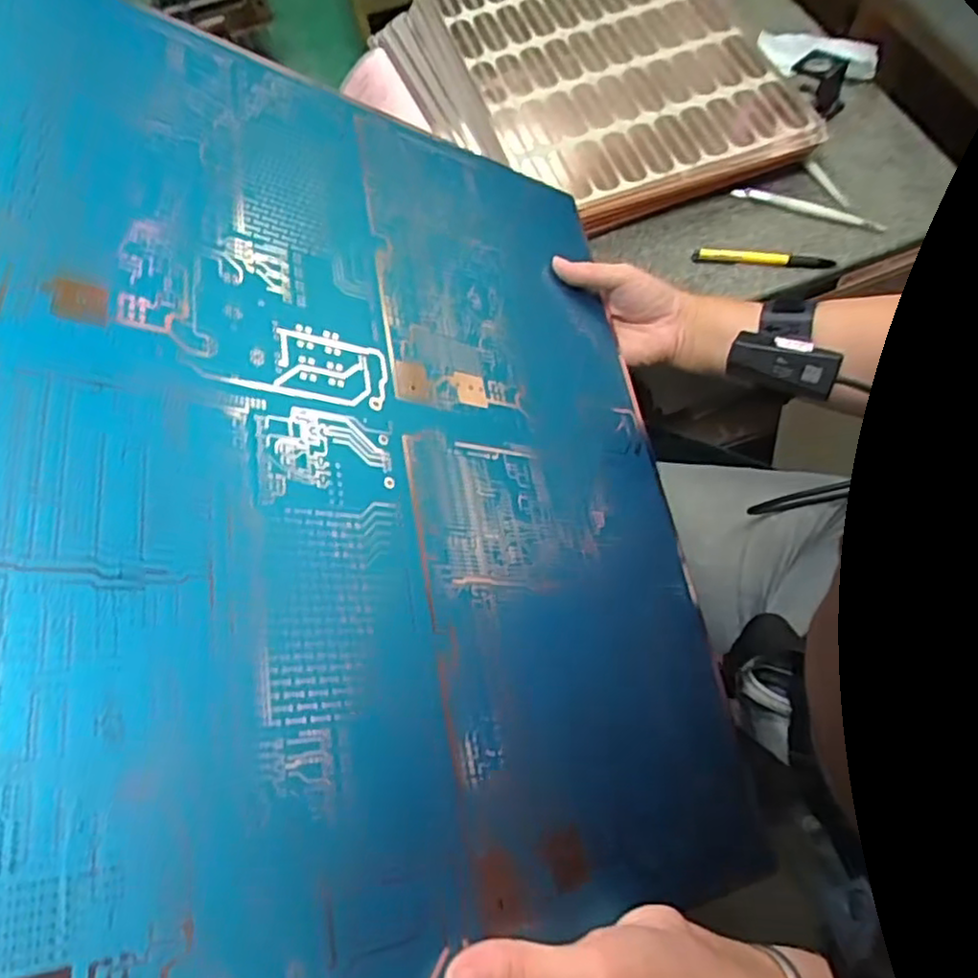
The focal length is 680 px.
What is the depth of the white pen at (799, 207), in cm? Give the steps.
Opposite edges: (732, 191), (885, 228)
Actual span across the view ~ 16.1 cm
Span in pixels = sqrt((885 - 732)**2 + (228 - 191)**2) = 157 px
Depth = focal length * actual span / span in pixels = 680 * 16.1 / 157 = 69.7 cm
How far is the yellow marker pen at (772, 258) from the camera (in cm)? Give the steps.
Opposite edges: (691, 255), (835, 263)
Actual span across the view ~ 14.4 cm
Span in pixels = sqrt((835 - 691)**2 + (263 - 255)**2) = 144 px
Depth = focal length * actual span / span in pixels = 680 * 14.4 / 144 = 68.0 cm
